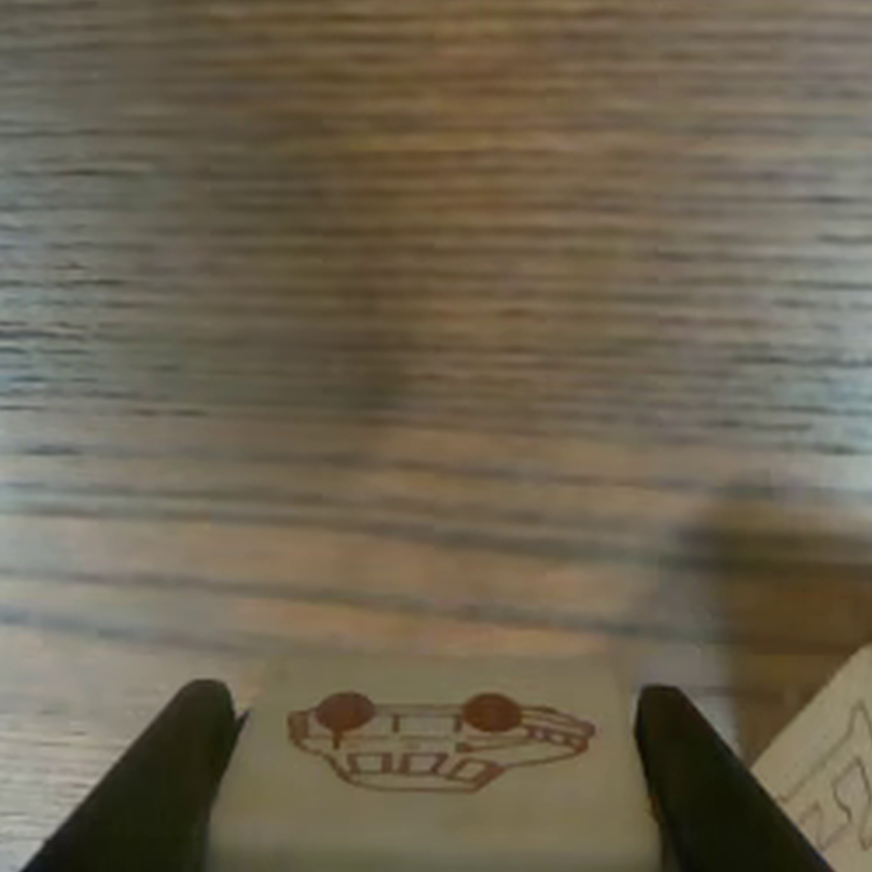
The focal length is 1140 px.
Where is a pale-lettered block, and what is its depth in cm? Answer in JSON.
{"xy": [428, 824], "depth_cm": 7.3}
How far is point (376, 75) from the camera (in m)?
0.104
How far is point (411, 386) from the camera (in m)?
0.120
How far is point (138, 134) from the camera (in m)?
0.109
